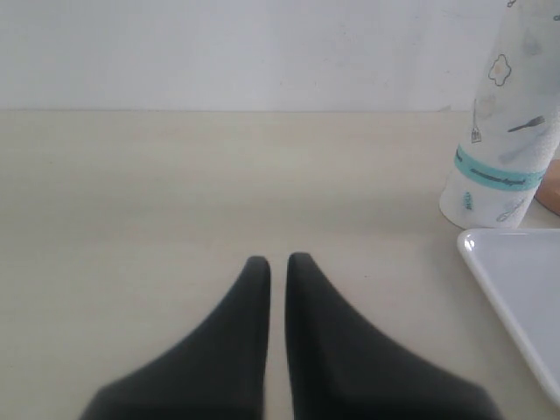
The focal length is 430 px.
How far off is the paper towel roll at pixel <503, 131> from whoever took this picture?
=> 37.5cm.
Can you tell me whether the spot at pixel <527, 401> or the spot at pixel <370, 24> is closer to the camera?
=> The spot at pixel <527, 401>.
Between the spot at pixel <404, 76> and the spot at pixel <264, 283>, which is nearer the lens?
=> The spot at pixel <264, 283>.
Not the pixel distance, the real one: how far is the paper towel roll at pixel <503, 131> from the spot at pixel <506, 387>?
=> 20.4cm.
Give the depth of the spot at pixel <17, 112> relative to the camera.
=> 64.5cm.
Seen from the camera, which is farther off, the spot at pixel <506, 387> or the spot at pixel <418, 269>?
=> The spot at pixel <418, 269>.
